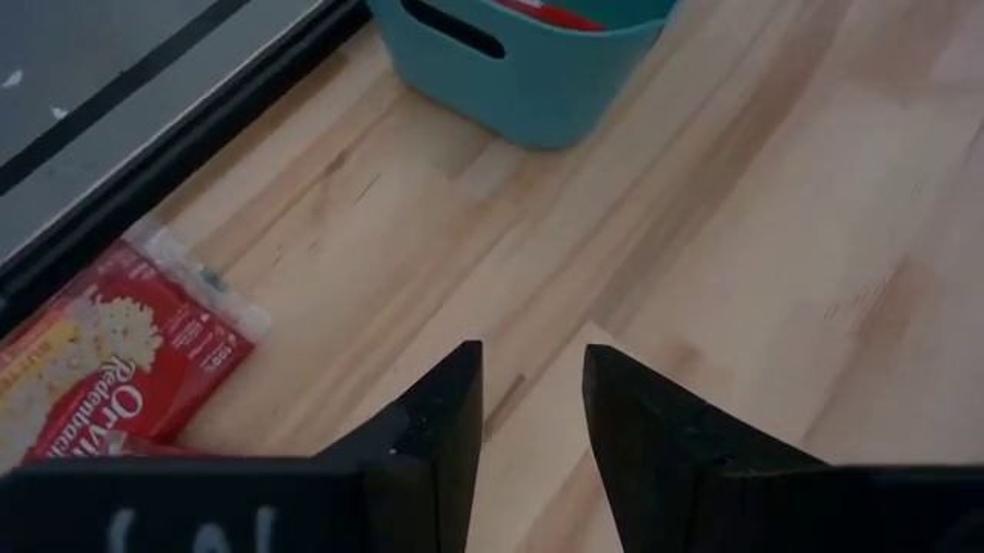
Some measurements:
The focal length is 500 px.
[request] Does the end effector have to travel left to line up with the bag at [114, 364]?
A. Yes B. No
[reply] A.
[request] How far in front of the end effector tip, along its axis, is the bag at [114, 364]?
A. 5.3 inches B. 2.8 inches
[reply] A.
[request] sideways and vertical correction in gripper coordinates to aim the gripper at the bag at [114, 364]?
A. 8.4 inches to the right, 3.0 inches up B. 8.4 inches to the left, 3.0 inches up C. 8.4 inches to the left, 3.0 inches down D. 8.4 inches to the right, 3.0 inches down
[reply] C.
